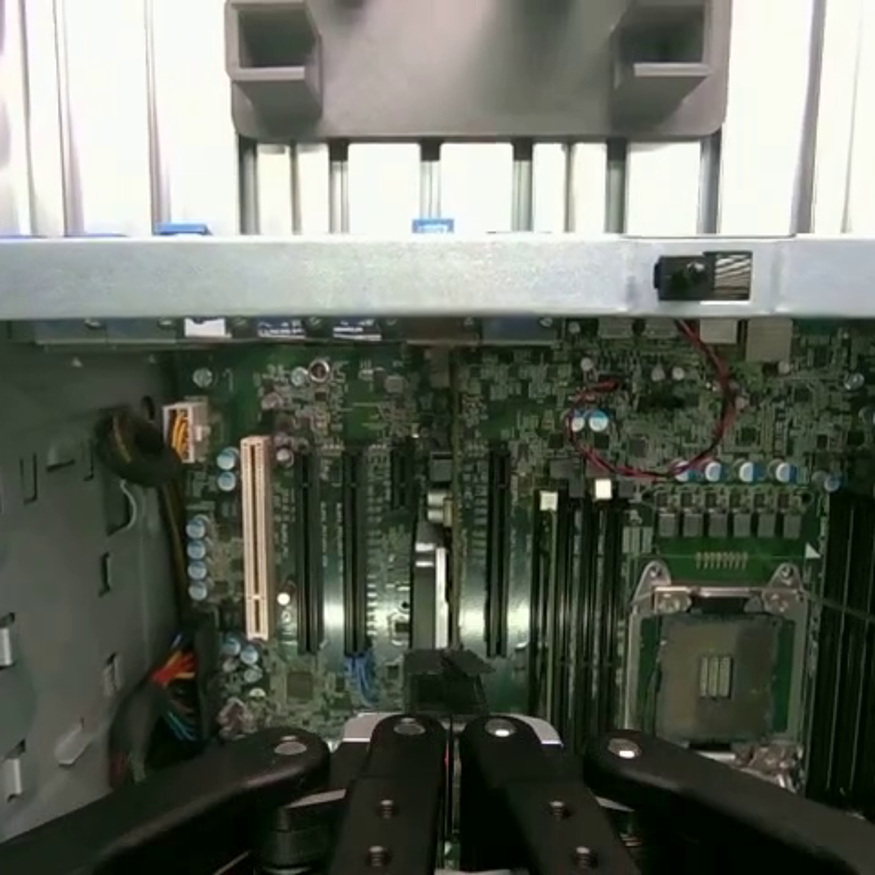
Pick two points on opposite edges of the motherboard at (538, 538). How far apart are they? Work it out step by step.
Actual size ≈ 27.5 cm
Endpoints: (187, 530), (834, 546)
Size in pixels = sqrt((834 - 187)^2 + (546 - 530)^2) = 647 px
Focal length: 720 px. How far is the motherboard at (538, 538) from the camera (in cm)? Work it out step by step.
Depth = focal length * actual size / size in pixels = 720 * 27.5 / 647 = 30.6 cm
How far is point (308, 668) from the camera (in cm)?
31.8
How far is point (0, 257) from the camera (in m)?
0.151
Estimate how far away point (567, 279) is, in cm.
14.7
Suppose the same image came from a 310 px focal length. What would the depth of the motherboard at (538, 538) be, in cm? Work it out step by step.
Depth = focal length * actual size / size in pixels = 310 * 27.5 / 647 = 13.2 cm
